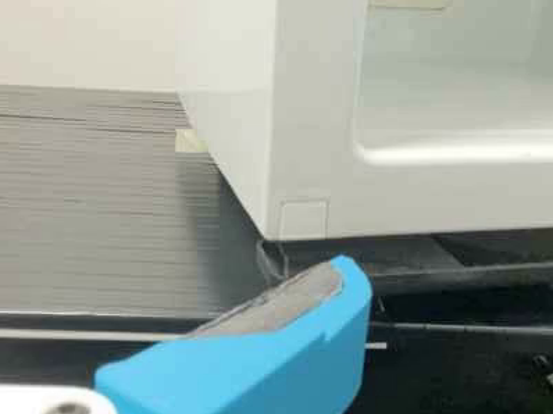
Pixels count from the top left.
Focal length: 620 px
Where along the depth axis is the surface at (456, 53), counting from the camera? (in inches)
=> Looks like 19.7 in.
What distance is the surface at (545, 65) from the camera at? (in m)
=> Somewhere near 0.495 m.
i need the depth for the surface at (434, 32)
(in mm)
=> Maybe 493 mm.
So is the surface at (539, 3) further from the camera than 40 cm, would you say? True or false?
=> true
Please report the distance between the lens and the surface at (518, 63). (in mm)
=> That's 508 mm.
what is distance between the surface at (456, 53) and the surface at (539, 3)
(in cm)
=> Looks like 7.2 cm.
